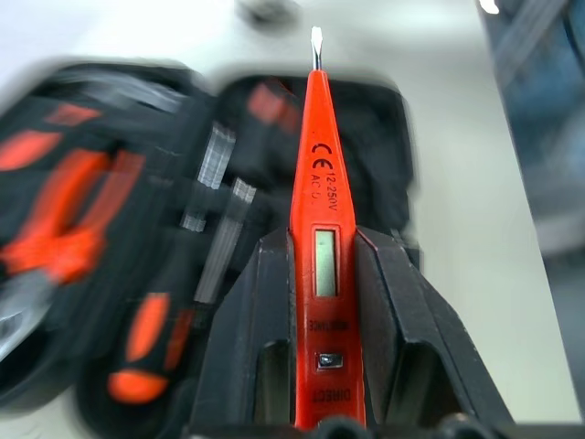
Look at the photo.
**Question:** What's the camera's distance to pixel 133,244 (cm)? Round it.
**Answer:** Estimated at 19 centimeters.

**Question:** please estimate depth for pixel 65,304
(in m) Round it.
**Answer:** Approximately 0.17 meters.

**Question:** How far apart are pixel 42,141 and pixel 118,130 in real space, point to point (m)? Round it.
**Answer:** Roughly 0.05 meters.

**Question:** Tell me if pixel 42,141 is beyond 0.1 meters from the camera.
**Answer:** yes

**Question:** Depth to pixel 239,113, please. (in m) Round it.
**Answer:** About 0.26 meters.

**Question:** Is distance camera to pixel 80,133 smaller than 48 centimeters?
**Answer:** yes

